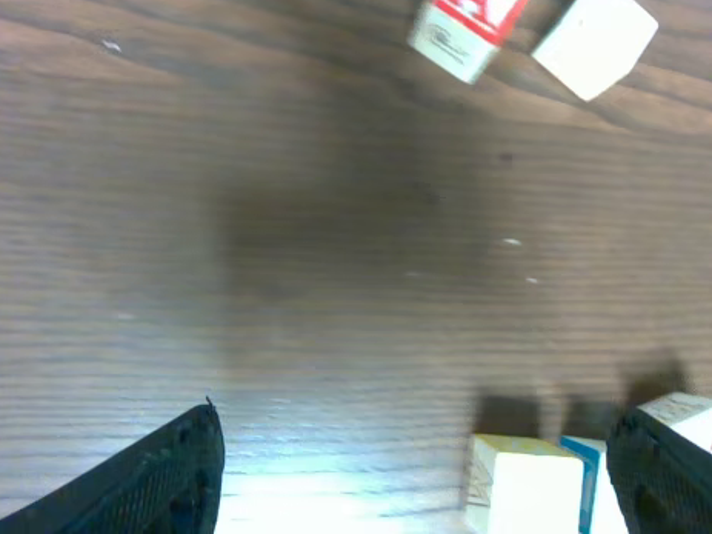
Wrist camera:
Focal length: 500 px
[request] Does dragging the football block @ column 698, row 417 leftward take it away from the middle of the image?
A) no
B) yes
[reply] A
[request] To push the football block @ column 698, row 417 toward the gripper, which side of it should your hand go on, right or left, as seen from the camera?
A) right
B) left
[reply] A
